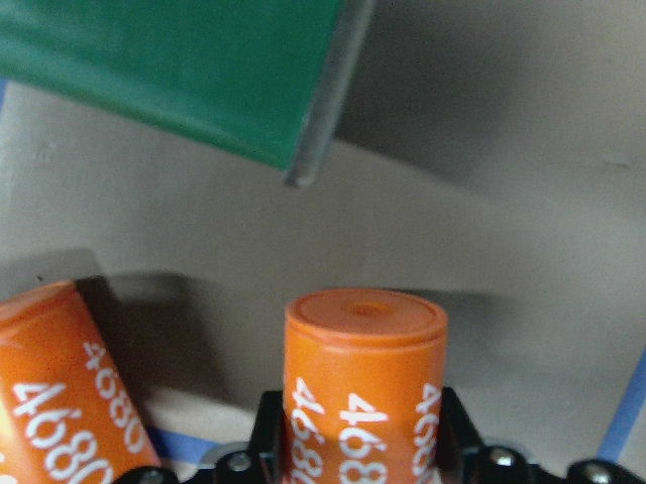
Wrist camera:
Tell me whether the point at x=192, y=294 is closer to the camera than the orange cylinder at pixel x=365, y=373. no
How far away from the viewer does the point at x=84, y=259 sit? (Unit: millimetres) 146 mm
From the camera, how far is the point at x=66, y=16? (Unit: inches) 2.8 in
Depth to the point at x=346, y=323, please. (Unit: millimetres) 127 mm
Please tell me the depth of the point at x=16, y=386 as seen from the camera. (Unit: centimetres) 10.8 cm
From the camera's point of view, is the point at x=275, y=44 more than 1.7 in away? yes
